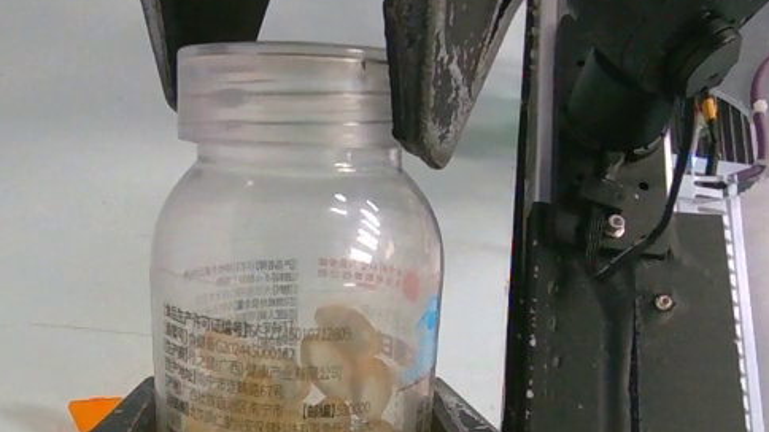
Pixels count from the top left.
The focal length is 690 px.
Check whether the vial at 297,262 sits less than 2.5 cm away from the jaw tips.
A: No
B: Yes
A: No
